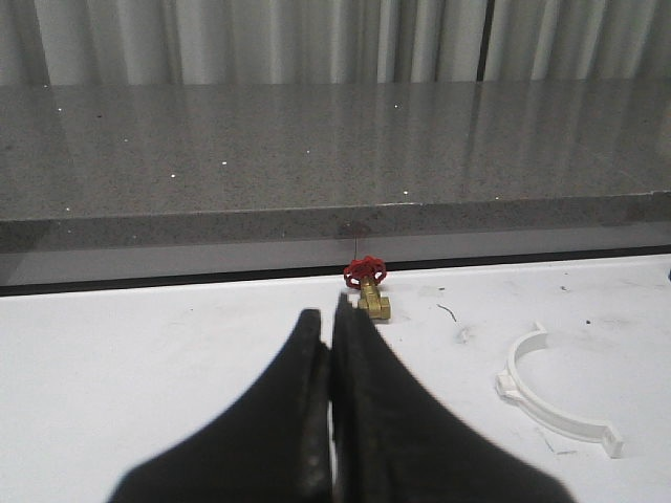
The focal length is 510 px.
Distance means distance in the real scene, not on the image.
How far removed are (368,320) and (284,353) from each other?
0.074 ft

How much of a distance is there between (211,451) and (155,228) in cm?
55.3

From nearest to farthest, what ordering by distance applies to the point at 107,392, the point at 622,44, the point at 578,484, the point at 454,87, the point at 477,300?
the point at 578,484, the point at 107,392, the point at 477,300, the point at 454,87, the point at 622,44

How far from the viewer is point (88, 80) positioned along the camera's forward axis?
1118 mm

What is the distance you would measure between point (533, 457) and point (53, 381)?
1.390ft

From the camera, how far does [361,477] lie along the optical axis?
6.9 cm

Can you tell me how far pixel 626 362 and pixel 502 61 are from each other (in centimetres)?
87.0

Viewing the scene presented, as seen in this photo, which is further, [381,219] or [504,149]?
[504,149]

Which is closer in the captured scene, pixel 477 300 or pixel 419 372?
pixel 419 372

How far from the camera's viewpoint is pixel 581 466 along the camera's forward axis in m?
0.404

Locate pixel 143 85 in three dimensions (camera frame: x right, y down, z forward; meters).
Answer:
(-0.418, -0.309, 1.120)

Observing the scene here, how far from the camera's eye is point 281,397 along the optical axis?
3.16 inches

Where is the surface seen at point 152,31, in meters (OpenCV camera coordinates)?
(-0.386, -0.412, 1.087)

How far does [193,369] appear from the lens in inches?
19.46

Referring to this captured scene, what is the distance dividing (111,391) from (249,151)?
1.303 ft

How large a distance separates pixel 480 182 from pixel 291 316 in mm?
298

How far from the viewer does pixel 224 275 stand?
0.636 m

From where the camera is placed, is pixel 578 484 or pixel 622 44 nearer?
pixel 578 484

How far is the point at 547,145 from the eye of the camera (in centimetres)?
79.5

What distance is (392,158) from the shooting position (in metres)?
0.738

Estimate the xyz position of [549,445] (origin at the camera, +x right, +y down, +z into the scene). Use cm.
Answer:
(17.4, 17.7, 42.2)

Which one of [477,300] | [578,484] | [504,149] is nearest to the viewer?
[578,484]

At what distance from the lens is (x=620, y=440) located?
0.403 meters
